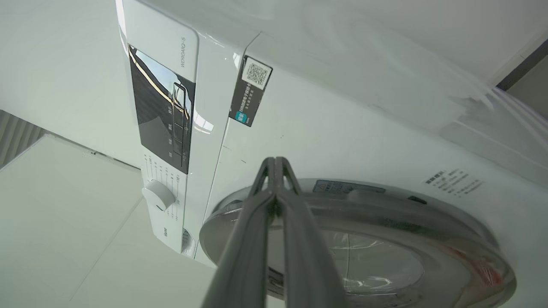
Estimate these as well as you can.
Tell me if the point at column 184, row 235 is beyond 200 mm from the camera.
yes
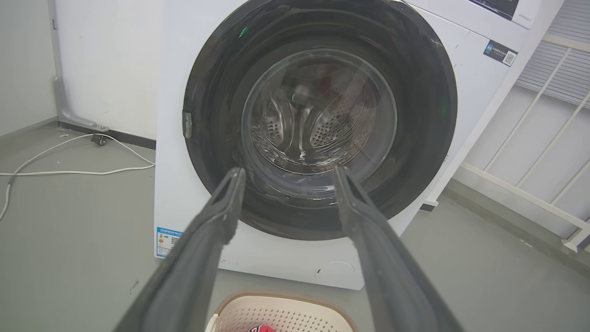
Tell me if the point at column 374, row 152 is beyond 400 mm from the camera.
yes
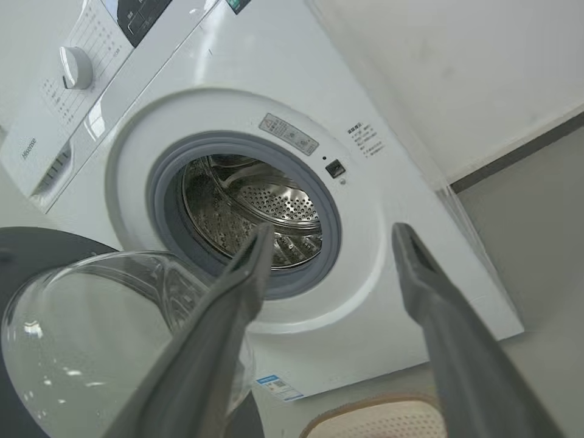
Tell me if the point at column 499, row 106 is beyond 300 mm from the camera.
yes
